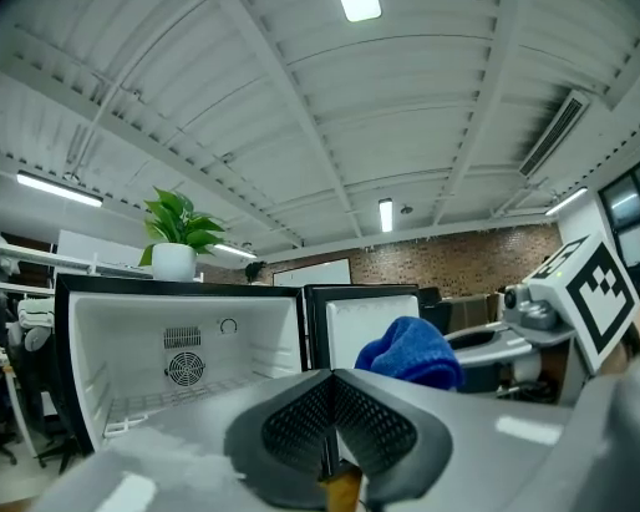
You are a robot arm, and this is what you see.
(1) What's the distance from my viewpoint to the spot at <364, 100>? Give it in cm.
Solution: 143.5
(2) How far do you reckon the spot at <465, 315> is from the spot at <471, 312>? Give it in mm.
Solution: 111
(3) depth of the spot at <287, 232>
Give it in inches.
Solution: 153.2
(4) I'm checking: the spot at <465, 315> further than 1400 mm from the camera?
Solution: Yes
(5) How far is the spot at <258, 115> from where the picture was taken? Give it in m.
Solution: 1.541
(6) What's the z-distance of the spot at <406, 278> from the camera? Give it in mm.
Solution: 3523
